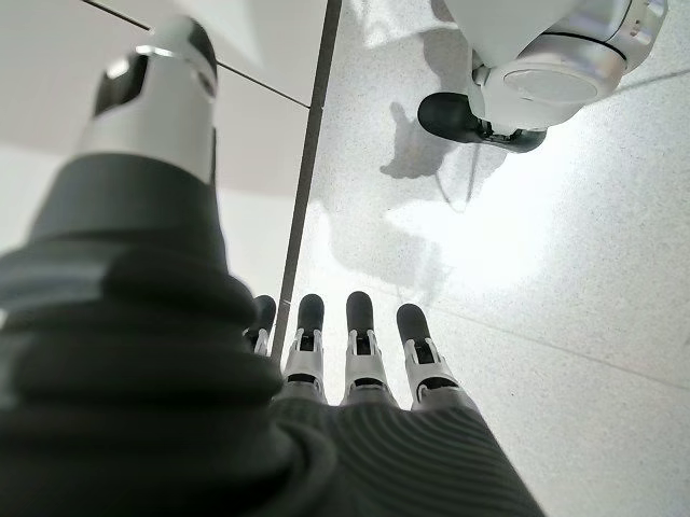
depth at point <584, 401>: 57 cm
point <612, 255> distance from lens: 52 cm
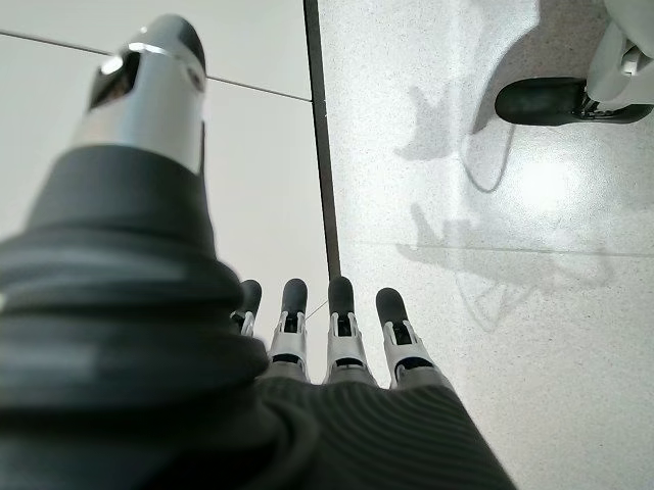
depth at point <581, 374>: 57 cm
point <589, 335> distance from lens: 55 cm
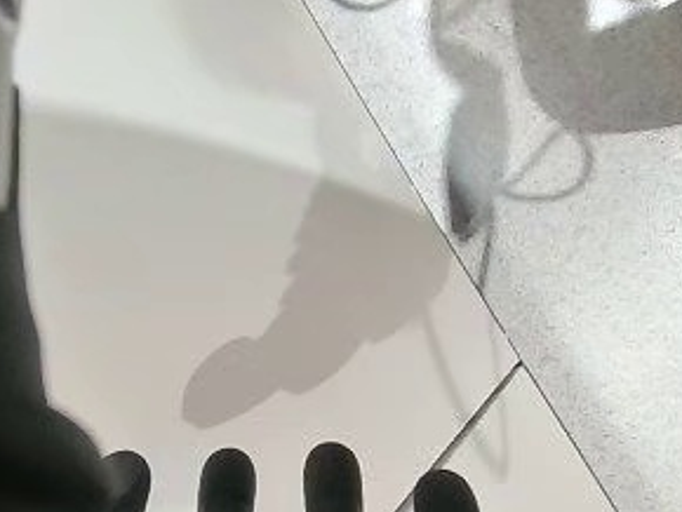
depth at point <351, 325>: 34 cm
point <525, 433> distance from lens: 45 cm
